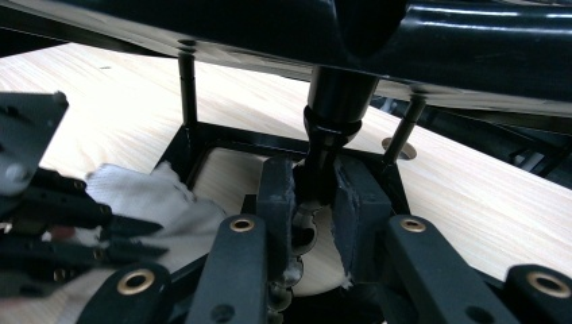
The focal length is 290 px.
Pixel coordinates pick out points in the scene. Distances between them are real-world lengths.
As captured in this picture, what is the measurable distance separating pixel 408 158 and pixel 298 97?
19.1cm

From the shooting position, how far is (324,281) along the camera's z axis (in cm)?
24.7

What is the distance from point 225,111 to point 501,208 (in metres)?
0.37

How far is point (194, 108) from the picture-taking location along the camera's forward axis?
0.33 m

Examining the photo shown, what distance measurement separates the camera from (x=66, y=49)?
0.47 meters

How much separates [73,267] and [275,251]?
15.0cm

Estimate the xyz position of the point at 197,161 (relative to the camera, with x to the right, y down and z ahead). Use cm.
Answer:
(-9.6, -0.1, 32.1)

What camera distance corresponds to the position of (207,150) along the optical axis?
343 mm

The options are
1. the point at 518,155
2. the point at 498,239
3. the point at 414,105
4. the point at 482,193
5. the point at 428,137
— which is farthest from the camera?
the point at 518,155

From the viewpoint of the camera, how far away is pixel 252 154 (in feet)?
1.16

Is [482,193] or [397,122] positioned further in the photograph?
[397,122]

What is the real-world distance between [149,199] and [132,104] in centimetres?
18.3

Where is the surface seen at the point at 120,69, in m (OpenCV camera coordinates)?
(-0.255, -0.143, 0.452)

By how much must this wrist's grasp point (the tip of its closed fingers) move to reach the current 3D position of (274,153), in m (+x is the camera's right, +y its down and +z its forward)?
(-0.022, -0.017, 0.241)

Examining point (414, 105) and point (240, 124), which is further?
point (240, 124)

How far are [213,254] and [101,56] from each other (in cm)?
53.9

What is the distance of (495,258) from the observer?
29.5 centimetres

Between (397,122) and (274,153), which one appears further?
(397,122)

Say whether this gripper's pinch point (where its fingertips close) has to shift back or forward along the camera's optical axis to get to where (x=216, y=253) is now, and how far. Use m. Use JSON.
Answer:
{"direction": "back", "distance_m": 0.051}

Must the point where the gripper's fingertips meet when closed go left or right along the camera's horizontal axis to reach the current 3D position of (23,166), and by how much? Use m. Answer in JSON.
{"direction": "left", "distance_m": 0.117}

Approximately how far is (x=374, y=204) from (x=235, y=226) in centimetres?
3.6

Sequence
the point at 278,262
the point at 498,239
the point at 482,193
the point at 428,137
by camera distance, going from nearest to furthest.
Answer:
the point at 278,262 < the point at 498,239 < the point at 482,193 < the point at 428,137

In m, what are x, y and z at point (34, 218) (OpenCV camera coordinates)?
(-0.145, 0.032, 0.168)

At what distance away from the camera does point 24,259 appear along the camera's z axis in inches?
5.69

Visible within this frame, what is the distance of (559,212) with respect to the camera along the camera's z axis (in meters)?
0.36

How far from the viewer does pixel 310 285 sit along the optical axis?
0.797 ft

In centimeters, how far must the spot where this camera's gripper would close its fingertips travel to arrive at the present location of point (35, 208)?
16.1
